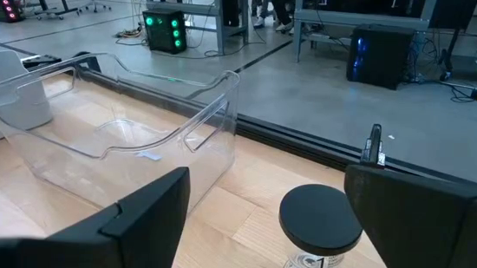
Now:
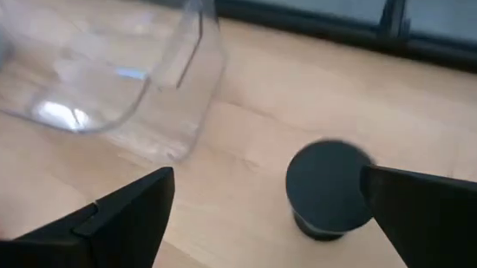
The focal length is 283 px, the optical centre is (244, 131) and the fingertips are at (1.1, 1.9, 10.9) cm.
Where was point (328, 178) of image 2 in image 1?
[313, 210]
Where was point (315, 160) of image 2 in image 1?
[303, 198]
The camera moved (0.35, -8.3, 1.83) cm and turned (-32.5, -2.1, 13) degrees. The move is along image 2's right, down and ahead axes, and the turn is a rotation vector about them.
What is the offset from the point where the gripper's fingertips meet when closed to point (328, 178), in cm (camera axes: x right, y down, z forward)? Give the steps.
Match in image 1: (313, 210)
Lens distortion: small
Without the rotation = (313, 210) rotated by (32.5, 2.1, -13) degrees = (324, 26)
Shift in y = 26 - 178 = -152 px
Pixels from centre = 26 - 131 = -105 px
Depth = (focal length * move down - pixels from centre * move ahead) / shift = (283 * (-8.3) - (-105) * 1.83) / (-152) = (-2348.9 - (-192.15)) / (-152) = -2156.75 / (-152) = 14.2 cm
Right of the camera = (x - centre x) * depth / focal length = (328 - 244) * 14.2 / 283 = 4.2 cm
Down from the camera = (y - centre y) * depth / focal length = (178 - 131) * 14.2 / 283 = 2.4 cm
Offset = (right, down, depth) - fingertips = (4.2, 2.4, 14.2) - (1.1, 1.9, 10.9) = (3.1, 0.5, 3.3) cm
Is that point where the fingertips would close? no
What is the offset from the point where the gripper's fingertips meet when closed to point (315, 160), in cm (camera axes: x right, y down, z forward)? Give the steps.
Match in image 1: (303, 198)
Lens distortion: small
Without the rotation = (303, 198) rotated by (32.5, 2.1, -13) degrees = (312, 16)
Shift in y = 16 - 160 = -144 px
Pixels from centre = 16 - 131 = -115 px
Depth = (focal length * move down - pixels from centre * move ahead) / shift = (283 * (-8.3) - (-115) * 1.83) / (-144) = (-2348.9 - (-210.45)) / (-144) = -2138.45 / (-144) = 14.9 cm
Right of the camera = (x - centre x) * depth / focal length = (315 - 244) * 14.9 / 283 = 3.7 cm
Down from the camera = (y - centre y) * depth / focal length = (160 - 131) * 14.9 / 283 = 1.5 cm
Offset = (right, down, depth) - fingertips = (3.7, 1.5, 14.9) - (1.1, 1.9, 10.9) = (2.6, -0.4, 4.0) cm
Is that point where the fingertips would close? no
